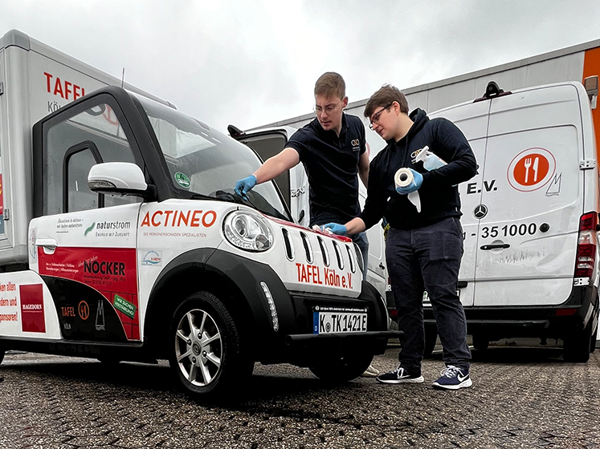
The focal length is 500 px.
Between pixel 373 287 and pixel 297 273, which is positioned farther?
pixel 373 287

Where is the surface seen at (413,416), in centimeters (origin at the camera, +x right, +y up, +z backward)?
(48, -81, -215)

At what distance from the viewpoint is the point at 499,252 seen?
4654 mm

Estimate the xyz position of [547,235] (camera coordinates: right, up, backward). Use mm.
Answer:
(2147, -94, -4452)

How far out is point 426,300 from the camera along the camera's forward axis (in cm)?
480

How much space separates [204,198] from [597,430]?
2073mm

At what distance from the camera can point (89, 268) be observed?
2904 millimetres

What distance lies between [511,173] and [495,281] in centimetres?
101

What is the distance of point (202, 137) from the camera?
3.25m

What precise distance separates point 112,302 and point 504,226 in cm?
350

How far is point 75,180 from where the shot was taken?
3268 millimetres

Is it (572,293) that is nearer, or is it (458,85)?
(572,293)

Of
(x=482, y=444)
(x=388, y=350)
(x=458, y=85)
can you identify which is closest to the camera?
(x=482, y=444)

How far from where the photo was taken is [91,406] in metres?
2.34

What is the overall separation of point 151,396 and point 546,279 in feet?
11.3

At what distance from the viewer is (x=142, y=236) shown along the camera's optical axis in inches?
105

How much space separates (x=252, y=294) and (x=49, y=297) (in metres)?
1.77

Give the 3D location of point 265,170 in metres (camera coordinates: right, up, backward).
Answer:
(-0.20, 0.31, -2.90)

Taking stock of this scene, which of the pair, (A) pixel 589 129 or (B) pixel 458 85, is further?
(B) pixel 458 85

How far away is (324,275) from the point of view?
260cm

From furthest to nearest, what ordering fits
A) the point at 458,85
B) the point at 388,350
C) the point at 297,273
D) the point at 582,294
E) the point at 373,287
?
the point at 458,85 → the point at 388,350 → the point at 582,294 → the point at 373,287 → the point at 297,273

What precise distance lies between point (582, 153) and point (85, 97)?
159 inches

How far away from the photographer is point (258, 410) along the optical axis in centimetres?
224
